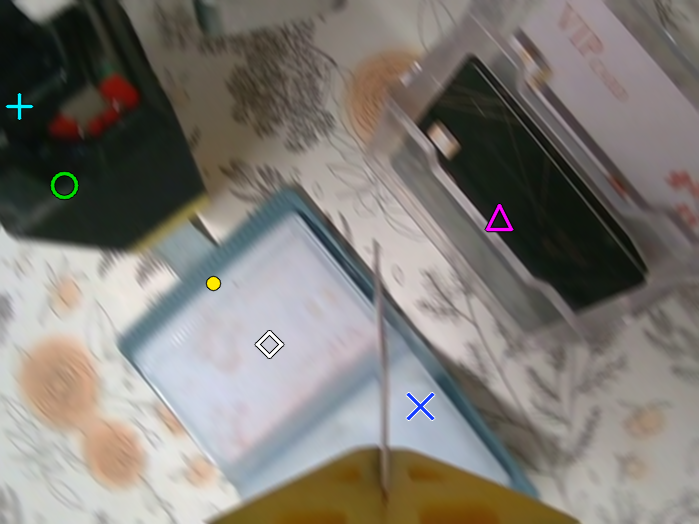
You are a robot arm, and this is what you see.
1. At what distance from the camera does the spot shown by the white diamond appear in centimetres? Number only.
20.9
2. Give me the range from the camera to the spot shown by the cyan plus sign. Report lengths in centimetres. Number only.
10.8
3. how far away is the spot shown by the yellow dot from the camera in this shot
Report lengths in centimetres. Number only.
21.5
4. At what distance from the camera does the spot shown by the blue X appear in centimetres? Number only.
20.2
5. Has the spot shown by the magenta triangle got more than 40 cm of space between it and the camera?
nope
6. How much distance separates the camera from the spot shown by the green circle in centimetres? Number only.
12.1
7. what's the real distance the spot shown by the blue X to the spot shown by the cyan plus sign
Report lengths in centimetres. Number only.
16.1
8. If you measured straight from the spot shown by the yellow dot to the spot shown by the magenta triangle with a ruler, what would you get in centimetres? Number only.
11.7
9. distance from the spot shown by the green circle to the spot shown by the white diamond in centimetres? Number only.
10.7
